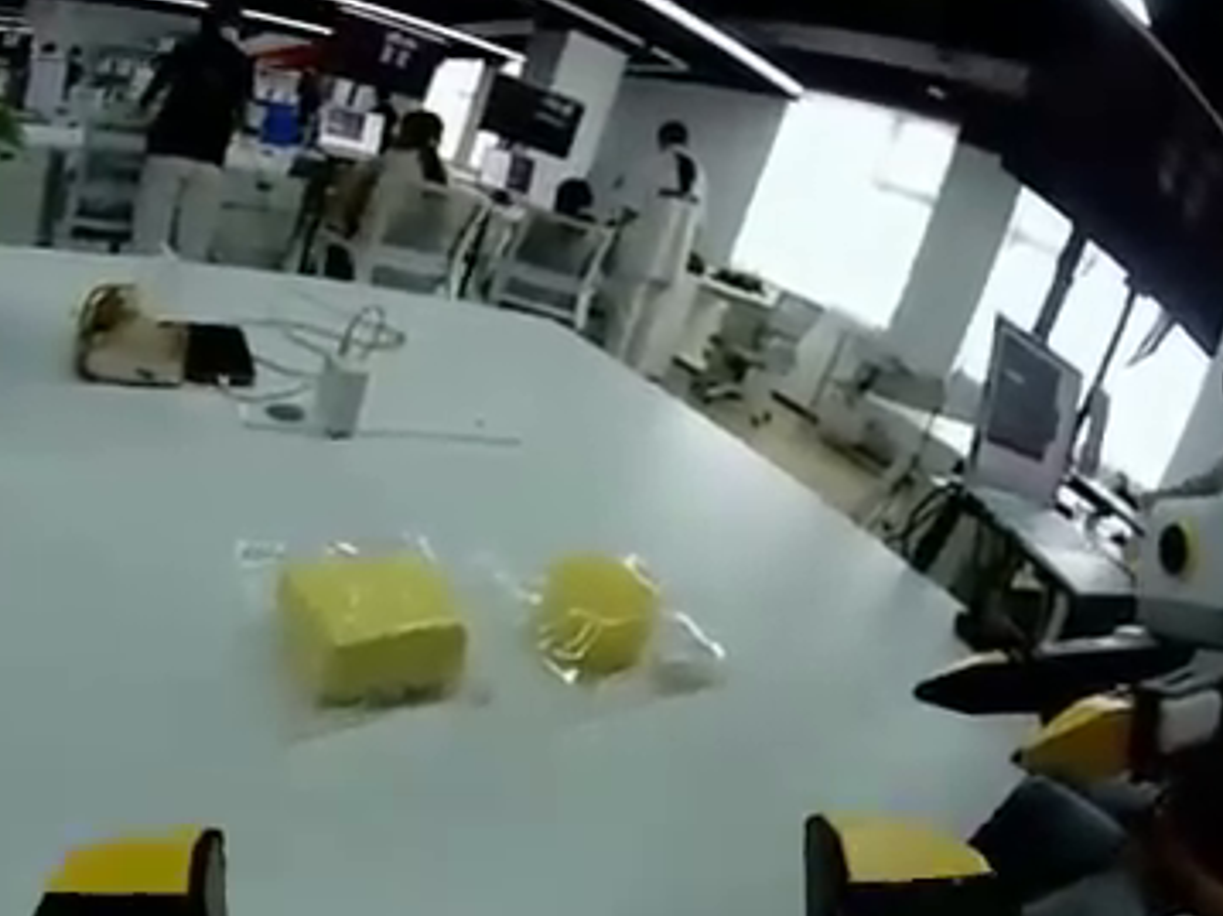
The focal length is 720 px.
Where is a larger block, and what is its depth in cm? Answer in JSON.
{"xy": [370, 623], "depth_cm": 36.2}
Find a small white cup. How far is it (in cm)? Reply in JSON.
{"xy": [339, 398], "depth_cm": 63.4}
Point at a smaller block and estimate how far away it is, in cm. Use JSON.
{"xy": [596, 610], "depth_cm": 45.4}
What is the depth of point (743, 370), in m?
4.82
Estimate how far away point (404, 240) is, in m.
2.77
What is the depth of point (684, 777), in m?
0.39
